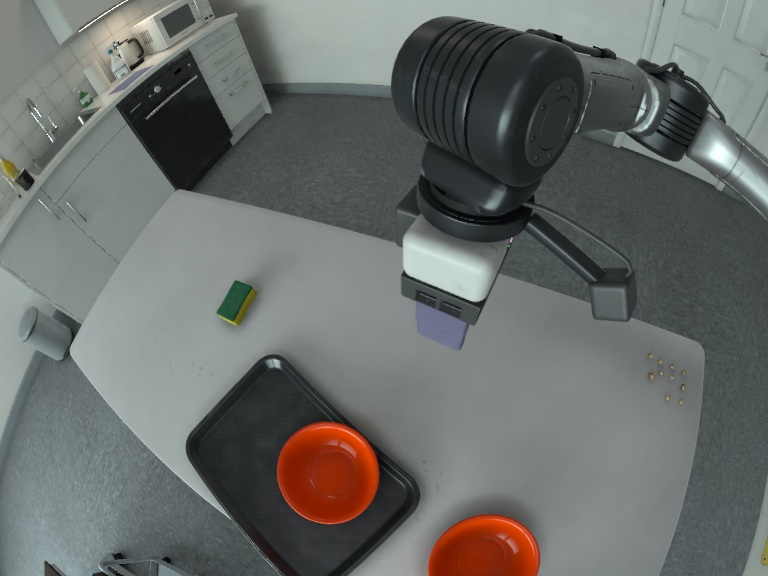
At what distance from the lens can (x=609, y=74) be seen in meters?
0.170

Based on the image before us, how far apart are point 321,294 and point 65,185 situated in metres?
1.720

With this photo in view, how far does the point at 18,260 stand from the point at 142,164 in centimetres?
92.5

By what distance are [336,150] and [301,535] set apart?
2.046 m

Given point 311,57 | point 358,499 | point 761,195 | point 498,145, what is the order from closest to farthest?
point 498,145 < point 761,195 < point 358,499 < point 311,57

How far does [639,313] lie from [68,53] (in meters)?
3.512

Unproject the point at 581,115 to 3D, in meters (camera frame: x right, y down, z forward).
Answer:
(0.117, -0.102, 0.165)

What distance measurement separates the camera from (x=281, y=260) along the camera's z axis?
69.9 cm

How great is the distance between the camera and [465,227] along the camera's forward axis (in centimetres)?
17.3

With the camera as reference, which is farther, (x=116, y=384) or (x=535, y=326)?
(x=116, y=384)

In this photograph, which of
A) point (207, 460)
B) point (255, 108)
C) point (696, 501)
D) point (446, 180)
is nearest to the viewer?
point (446, 180)

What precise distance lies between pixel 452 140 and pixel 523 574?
0.521 m

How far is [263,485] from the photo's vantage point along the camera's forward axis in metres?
0.477

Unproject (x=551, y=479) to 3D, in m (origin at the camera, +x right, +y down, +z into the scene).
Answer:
(0.252, 0.288, 0.424)

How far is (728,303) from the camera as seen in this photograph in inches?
45.58

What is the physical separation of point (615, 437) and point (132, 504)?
1.887 meters

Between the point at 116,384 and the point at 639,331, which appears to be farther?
the point at 116,384

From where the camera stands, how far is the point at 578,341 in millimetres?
522

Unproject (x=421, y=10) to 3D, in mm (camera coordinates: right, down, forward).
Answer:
(225, -1664, 1606)

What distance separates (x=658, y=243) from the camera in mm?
1395

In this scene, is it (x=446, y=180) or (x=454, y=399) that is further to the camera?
(x=454, y=399)

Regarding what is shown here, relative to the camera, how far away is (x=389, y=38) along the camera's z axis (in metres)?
1.864

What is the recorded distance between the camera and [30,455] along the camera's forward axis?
1257 millimetres
